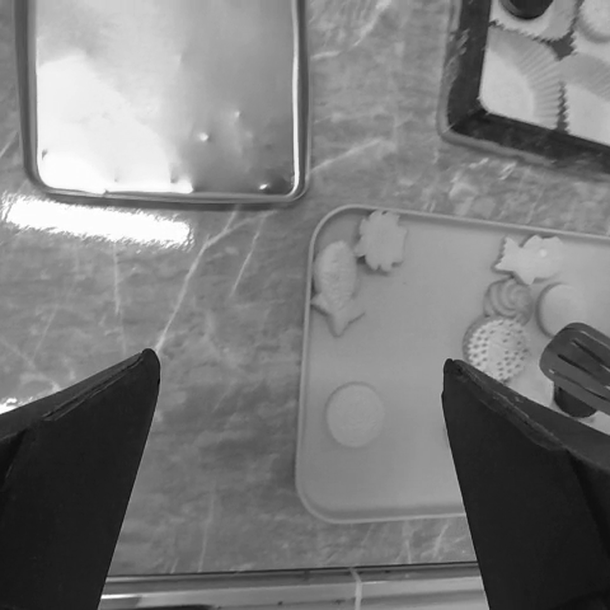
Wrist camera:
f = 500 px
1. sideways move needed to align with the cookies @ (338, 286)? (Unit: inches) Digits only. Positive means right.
0.7
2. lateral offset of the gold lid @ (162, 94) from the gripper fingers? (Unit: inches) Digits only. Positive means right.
-3.9
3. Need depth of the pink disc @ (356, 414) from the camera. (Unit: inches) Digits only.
13.7
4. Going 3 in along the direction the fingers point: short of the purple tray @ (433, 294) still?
yes
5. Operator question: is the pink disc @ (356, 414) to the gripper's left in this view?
no
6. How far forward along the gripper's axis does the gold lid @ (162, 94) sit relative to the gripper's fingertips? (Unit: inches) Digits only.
8.9
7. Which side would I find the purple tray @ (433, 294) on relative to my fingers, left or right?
right
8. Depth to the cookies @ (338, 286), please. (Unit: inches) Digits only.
13.1
